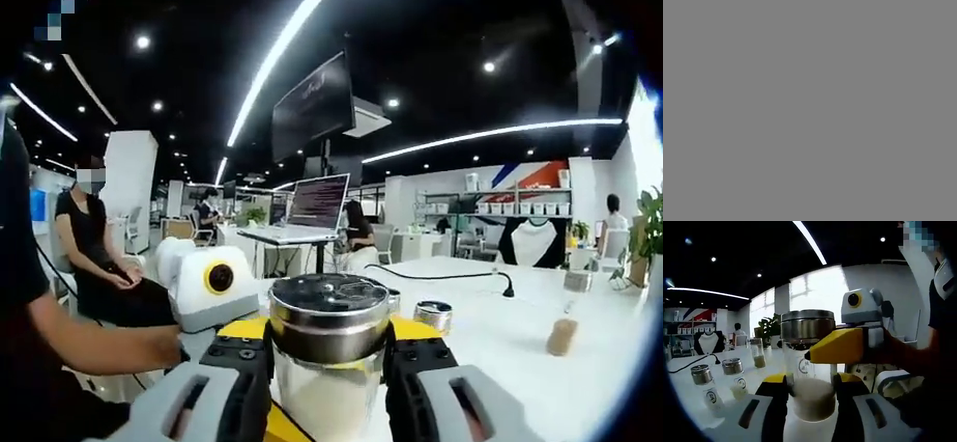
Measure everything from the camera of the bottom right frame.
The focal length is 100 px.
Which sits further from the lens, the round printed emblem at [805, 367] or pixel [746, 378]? pixel [746, 378]
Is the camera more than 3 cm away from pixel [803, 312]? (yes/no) yes
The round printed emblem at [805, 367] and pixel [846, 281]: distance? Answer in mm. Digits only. 2589
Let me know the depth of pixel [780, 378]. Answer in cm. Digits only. 9.0
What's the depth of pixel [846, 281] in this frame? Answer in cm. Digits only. 213.2
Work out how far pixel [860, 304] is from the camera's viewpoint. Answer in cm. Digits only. 14.2
